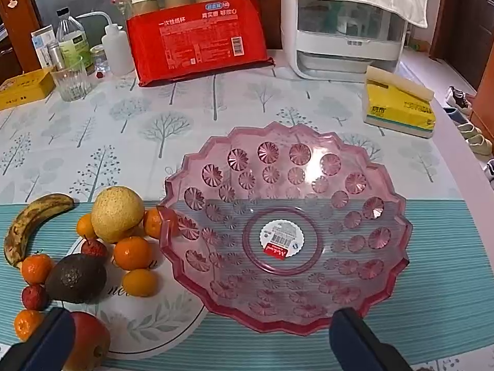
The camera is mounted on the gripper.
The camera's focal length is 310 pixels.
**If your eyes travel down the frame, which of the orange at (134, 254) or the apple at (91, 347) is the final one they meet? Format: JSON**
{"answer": "the apple"}

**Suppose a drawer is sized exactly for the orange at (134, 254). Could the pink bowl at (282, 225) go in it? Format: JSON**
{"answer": "no"}

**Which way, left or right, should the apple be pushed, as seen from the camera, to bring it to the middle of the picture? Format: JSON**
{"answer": "right"}

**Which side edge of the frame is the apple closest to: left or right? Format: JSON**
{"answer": "left"}

